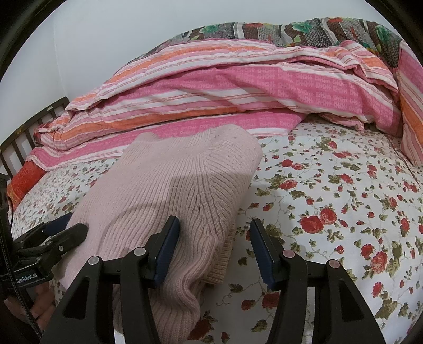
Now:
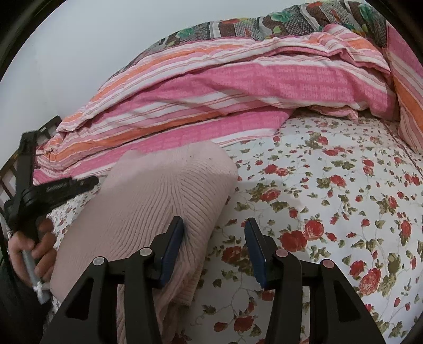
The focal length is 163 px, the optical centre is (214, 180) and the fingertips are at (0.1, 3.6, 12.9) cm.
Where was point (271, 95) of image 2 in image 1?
[289, 98]
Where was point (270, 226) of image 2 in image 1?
[290, 211]
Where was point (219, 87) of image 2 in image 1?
[242, 84]
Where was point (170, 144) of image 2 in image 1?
[186, 131]
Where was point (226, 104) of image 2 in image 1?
[245, 101]
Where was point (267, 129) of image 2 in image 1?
[282, 128]
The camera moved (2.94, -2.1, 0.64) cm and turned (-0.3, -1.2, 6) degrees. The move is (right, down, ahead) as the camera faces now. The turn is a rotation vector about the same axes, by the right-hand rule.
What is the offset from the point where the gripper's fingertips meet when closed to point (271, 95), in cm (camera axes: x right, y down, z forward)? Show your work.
Match in image 1: (289, 98)
Lens distortion: too large to triangulate
Estimated depth: about 24.8 cm
Right of the camera: about 10.0 cm
Down from the camera: about -14.9 cm
From the fingertips = (right, down, depth) - fingertips = (10.0, -14.9, 24.8) - (0.1, 3.6, 12.9) = (9.9, -18.5, 11.9) cm
Between the fingers? no
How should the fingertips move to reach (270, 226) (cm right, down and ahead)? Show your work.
Match in image 1: (290, 211)
Lens distortion: too large to triangulate
Estimated depth: about 13.9 cm
Right of the camera: about 5.1 cm
Down from the camera: about 4.3 cm
From the fingertips = (right, down, depth) - fingertips = (5.1, 4.3, 13.9) - (0.1, 3.6, 12.9) = (5.0, 0.7, 1.0) cm
Between the fingers? maybe
